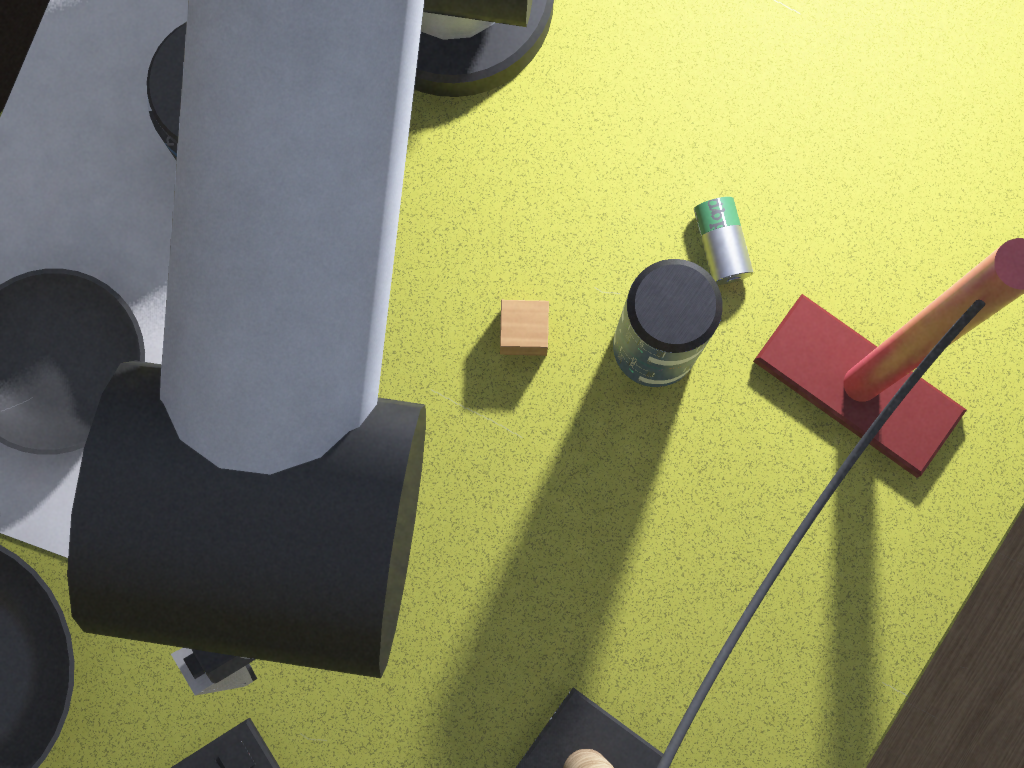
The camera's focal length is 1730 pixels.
the battery at pixel (723, 240) distance to camera	107.1 centimeters.
measured distance the battery at pixel (723, 240) to the cube at pixel (524, 327)	13.5 centimeters.
the cube at pixel (524, 327) camera depth	105.8 centimeters.
less depth (the point at (123, 395) vs the point at (908, 406))	The point at (123, 395).
spatial distance the point at (908, 406) to the can at pixel (666, 322)	20.1 centimeters.
the can at pixel (666, 322) distance from viewpoint	95.3 centimeters.
depth reading for the bowl at pixel (59, 356)	107.9 centimeters.
camera-to-point at (831, 335) distance	107.3 centimeters.
